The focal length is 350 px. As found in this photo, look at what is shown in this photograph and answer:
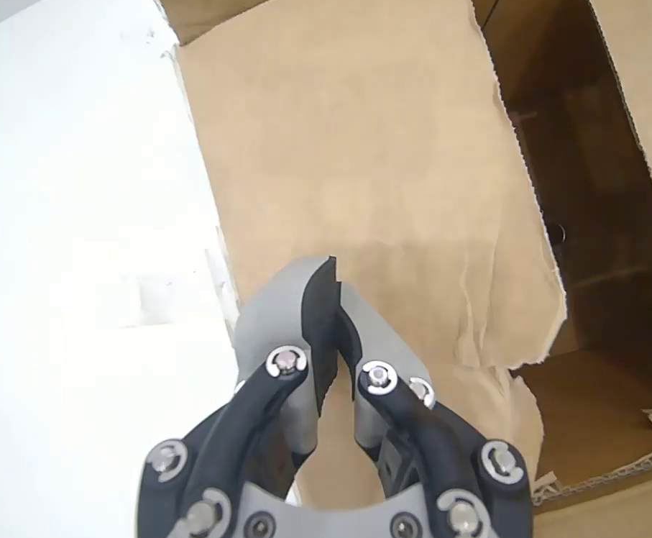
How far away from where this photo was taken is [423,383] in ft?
0.29

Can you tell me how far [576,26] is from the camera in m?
0.20

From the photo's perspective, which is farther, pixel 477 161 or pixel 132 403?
pixel 132 403

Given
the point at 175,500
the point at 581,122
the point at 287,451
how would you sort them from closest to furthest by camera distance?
the point at 175,500 → the point at 287,451 → the point at 581,122

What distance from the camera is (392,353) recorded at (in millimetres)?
97

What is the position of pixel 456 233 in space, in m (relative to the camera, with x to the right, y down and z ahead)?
(0.050, -0.014, 0.131)

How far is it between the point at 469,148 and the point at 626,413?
16.6cm

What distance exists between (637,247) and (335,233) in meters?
0.30

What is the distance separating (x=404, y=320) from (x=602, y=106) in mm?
303

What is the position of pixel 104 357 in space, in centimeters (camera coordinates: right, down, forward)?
(-20.8, 8.2, 31.8)

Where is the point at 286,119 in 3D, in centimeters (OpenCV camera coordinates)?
(-1.6, -6.1, 14.3)

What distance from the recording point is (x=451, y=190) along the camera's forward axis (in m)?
0.13

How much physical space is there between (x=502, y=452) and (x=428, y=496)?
22 millimetres

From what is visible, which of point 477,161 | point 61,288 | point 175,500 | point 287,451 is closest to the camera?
point 175,500

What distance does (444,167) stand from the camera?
0.13 m

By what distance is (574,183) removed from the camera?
0.28 metres

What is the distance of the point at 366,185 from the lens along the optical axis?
0.448ft

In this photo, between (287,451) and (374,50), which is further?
(374,50)

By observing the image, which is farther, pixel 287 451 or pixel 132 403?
pixel 132 403

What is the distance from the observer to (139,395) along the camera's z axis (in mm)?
313

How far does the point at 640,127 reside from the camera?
129 millimetres

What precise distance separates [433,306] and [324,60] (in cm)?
10.9

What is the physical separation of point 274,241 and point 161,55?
0.29 metres
